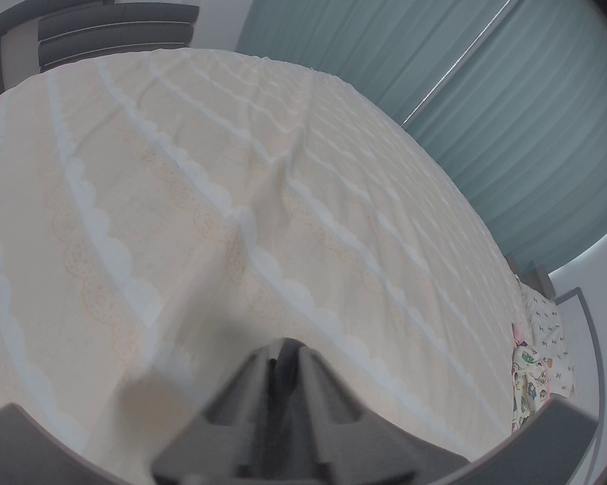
For this photo, is point <427, 242> or point <370, 104> closer to the camera?
1. point <427, 242>
2. point <370, 104>
-> 1
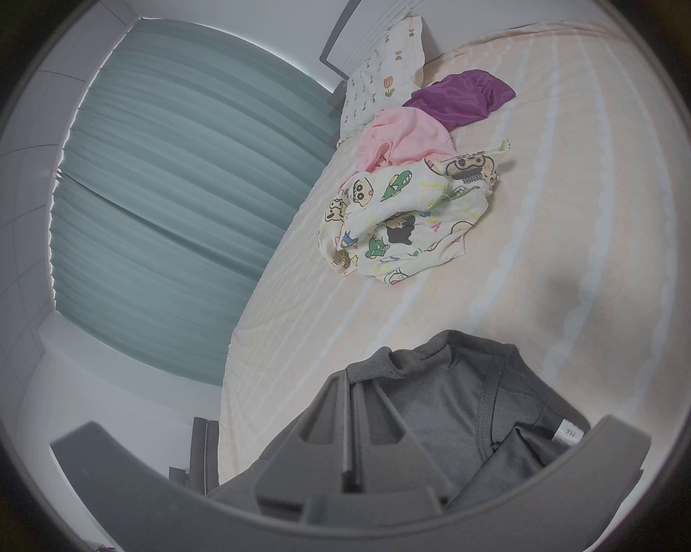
For this photo, is point <307, 299> or point <454, 370> closer to the camera?
1. point <454, 370>
2. point <307, 299>
-> 1
